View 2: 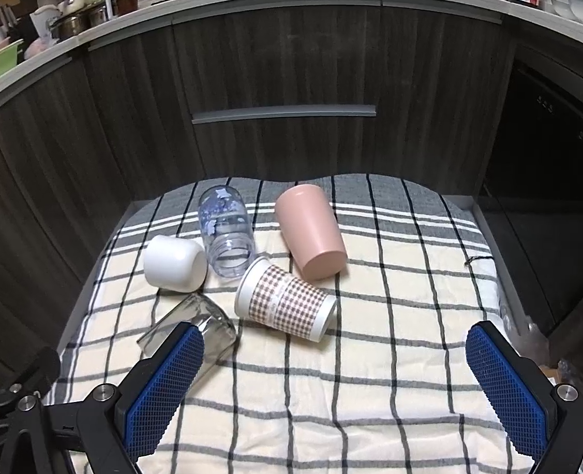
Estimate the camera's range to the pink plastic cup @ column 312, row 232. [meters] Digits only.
0.374
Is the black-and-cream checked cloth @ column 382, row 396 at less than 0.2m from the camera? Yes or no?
no
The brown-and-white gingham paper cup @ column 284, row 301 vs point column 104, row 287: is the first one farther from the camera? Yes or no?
no
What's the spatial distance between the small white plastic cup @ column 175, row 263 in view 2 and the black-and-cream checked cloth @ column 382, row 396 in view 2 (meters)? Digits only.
0.273
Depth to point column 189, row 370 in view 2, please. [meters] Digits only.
0.101
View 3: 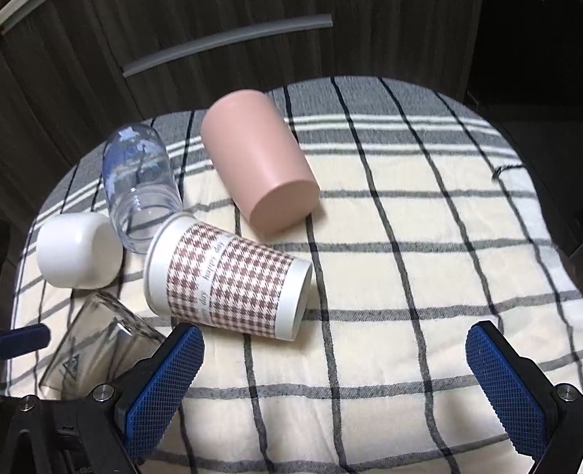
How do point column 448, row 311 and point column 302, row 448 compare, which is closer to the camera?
point column 302, row 448
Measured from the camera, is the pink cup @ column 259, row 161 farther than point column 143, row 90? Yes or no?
no
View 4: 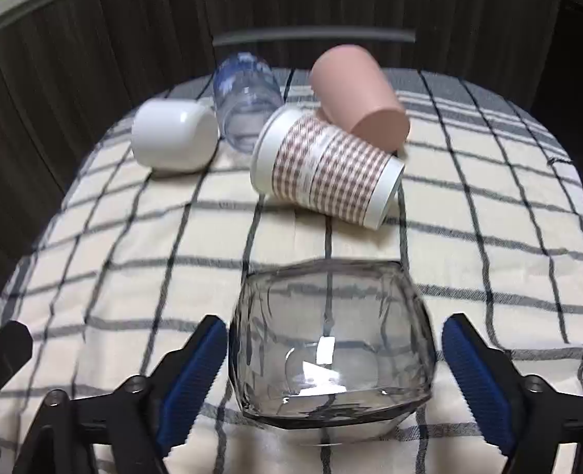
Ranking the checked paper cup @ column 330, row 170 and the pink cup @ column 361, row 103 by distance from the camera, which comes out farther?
pink cup
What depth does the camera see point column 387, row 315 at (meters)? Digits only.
0.092
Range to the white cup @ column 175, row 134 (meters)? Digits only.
0.251
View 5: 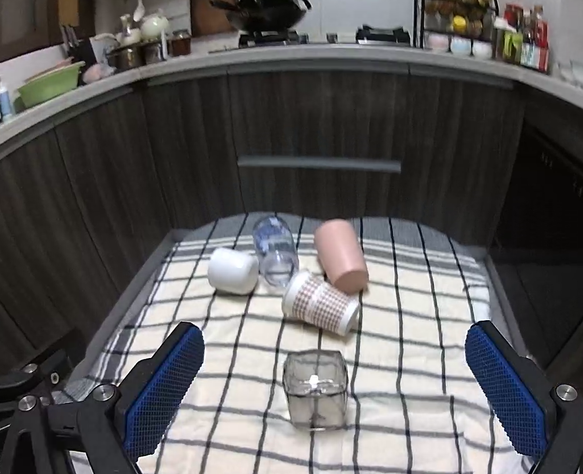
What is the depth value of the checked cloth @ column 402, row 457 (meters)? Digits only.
0.275
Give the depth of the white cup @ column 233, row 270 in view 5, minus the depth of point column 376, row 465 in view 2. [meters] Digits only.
0.251
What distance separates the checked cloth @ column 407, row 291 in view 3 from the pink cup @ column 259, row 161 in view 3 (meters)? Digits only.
0.139
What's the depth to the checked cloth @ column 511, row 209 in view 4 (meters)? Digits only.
0.222
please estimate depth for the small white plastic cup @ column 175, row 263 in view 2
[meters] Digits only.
0.364
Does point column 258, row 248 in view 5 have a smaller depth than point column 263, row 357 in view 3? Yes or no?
no
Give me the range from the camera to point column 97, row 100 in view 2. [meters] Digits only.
0.927
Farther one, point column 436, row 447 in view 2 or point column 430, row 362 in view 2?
point column 430, row 362 in view 2
